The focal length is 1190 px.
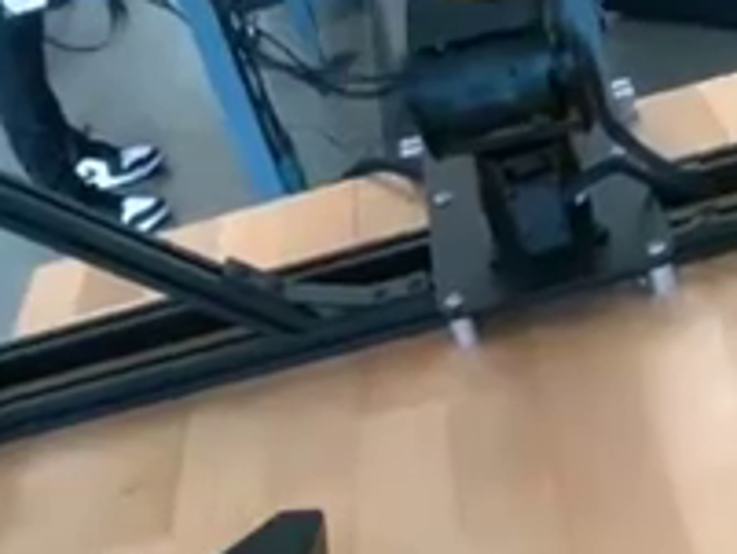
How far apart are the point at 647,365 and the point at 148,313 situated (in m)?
0.297

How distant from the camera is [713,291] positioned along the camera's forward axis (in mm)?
590

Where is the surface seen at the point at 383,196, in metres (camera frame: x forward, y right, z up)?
(0.763, 0.011, 0.050)

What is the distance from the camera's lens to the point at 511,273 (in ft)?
2.027

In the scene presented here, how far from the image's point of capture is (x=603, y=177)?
621 mm

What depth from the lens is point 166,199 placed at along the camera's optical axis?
2.552 m

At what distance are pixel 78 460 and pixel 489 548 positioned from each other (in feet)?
0.830

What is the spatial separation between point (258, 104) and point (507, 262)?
142.9 cm

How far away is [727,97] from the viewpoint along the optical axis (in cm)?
73.2

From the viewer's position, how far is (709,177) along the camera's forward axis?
0.639m

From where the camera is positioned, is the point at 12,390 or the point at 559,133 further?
the point at 12,390

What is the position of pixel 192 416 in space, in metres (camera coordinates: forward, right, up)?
(0.641, -0.093, -0.076)

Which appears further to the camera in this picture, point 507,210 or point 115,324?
point 115,324

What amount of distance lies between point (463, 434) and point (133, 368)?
0.207m

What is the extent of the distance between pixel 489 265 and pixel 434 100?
0.099m

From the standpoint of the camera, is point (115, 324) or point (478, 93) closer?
point (478, 93)

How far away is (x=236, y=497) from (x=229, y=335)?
117mm

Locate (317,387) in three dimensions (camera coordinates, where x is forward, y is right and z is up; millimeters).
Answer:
(627, -26, -59)

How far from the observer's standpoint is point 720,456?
0.497 meters

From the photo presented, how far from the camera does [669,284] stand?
60.2 centimetres

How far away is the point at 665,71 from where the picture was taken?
2495 mm
